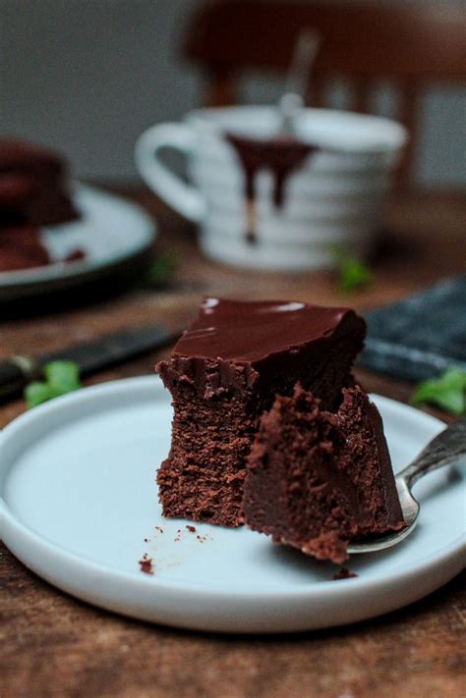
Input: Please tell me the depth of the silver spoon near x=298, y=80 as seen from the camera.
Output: approximately 874 mm
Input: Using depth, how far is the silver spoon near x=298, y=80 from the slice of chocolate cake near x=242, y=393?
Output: approximately 505 mm
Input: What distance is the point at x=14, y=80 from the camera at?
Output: approximately 1027 mm
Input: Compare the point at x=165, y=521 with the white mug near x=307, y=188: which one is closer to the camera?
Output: the point at x=165, y=521
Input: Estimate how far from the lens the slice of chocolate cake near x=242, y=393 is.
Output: approximately 403 mm
